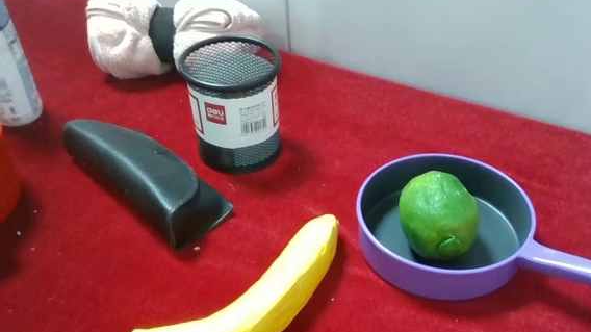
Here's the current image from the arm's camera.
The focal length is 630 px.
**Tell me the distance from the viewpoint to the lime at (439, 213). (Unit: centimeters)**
about 48.5cm

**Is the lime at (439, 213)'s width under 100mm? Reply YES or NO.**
YES

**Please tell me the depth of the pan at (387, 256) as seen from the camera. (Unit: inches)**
about 19.2in

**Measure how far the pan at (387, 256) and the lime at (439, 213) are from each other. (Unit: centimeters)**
about 5.1cm

